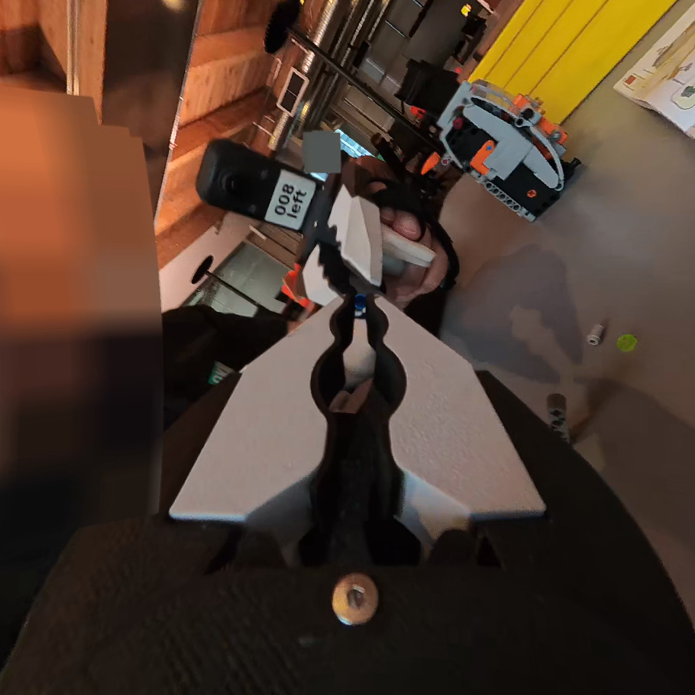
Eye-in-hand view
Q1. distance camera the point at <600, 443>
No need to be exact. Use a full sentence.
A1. From the viewpoint of this photo, the point at <600, 443> is 16 centimeters away.

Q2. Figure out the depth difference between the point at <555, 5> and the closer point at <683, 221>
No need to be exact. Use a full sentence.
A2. Compared with the point at <683, 221>, the point at <555, 5> is farther from the lens by 16 centimeters.

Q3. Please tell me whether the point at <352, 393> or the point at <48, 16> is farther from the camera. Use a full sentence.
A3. Between the point at <352, 393> and the point at <48, 16>, the more distant from the lens is the point at <48, 16>.

